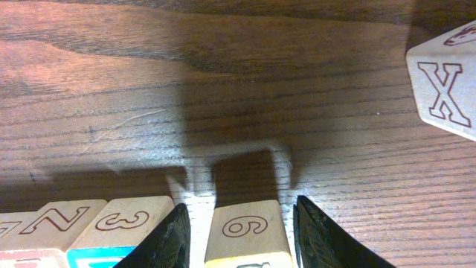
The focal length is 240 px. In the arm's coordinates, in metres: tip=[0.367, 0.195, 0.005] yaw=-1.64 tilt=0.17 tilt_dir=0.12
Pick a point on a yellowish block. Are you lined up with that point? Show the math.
Yellowish block: pixel (245, 231)
Where the gripper would land: (235, 221)
Offset right in the picture ≈ 0.004 m
Offset up in the picture ≈ 0.000 m
Picture right, in the arm's axes = (cos(yaw), sin(yaw)) = (cos(-1.64), sin(-1.64)) = (-0.069, -0.998)
Picture up, in the arm's axes = (-sin(yaw), cos(yaw)) = (0.998, -0.069)
Move = offset right × picture right + offset up × picture up = 0.004 × (-0.069, -0.998) + 0.000 × (0.998, -0.069) = (0.000, -0.004) m
Target = tip + move = (0.367, 0.195) + (0.000, -0.004) = (0.367, 0.191) m
Length of the move = √(0.000² + (-0.004)²) = 0.004 m
Lined up (within 0.02 m)? 0.004 < 0.02, so yes
